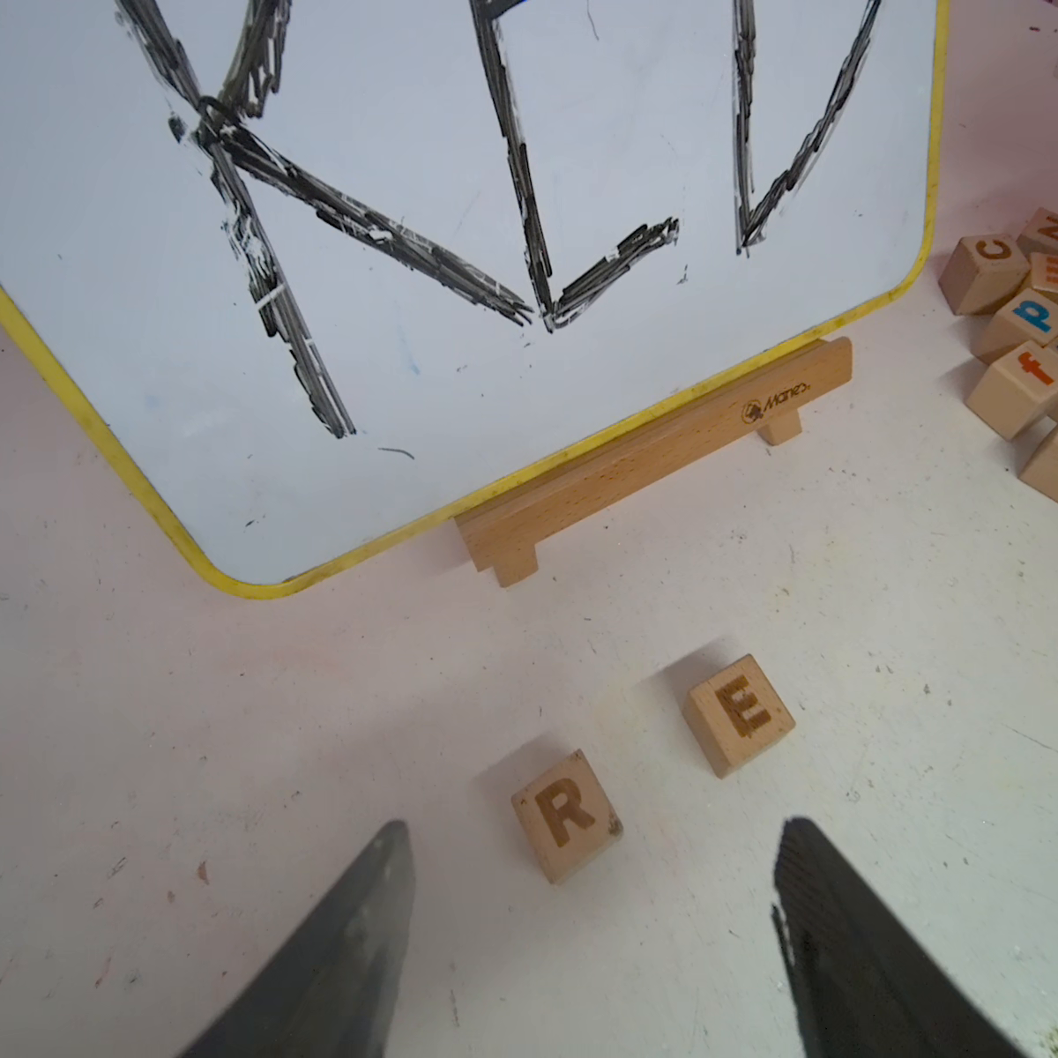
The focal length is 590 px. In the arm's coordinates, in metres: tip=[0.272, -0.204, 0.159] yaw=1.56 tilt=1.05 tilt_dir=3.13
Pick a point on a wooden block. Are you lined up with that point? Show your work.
Wooden block: pixel (566, 813)
Spot straight below the gripper: (600, 901)
Offset right in the image ≈ -0.011 m
Offset up in the image ≈ 0.024 m
Image right, in the arm's axes = (cos(yaw), sin(yaw)) = (cos(1.56), sin(1.56)) = (0.011, 1.000)
Image up, in the arm's axes = (-sin(yaw), cos(yaw)) = (-1.000, 0.011)
Move = offset right × image right + offset up × image up = -0.011 × (0.011, 1.000) + 0.024 × (-1.000, 0.011) = (-0.024, -0.011) m
Target = tip + move = (0.272, -0.204) + (-0.024, -0.011) = (0.248, -0.215) m
Distance to move = √((-0.024)² + (-0.011)²) = 0.026 m
Lined up (within 0.02 m)? 0.026 ≥ 0.02, so no
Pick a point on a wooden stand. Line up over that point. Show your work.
Wooden stand: pixel (760, 402)
Spot straight below the gripper: (600, 901)
Offset right in the image ≈ 0.071 m
Offset up in the image ≈ 0.171 m
Image right, in the arm's axes = (cos(yaw), sin(yaw)) = (cos(1.56), sin(1.56)) = (0.011, 1.000)
Image up, in the arm's axes = (-sin(yaw), cos(yaw)) = (-1.000, 0.011)
Move = offset right × image right + offset up × image up = 0.071 × (0.011, 1.000) + 0.171 × (-1.000, 0.011) = (-0.170, 0.073) m
Target = tip + move = (0.272, -0.204) + (-0.170, 0.073) = (0.102, -0.131) m
Distance to move = √((-0.170)² + 0.073²) = 0.185 m
Already lined up (within 0.02 m)? 0.185 ≥ 0.02, so no
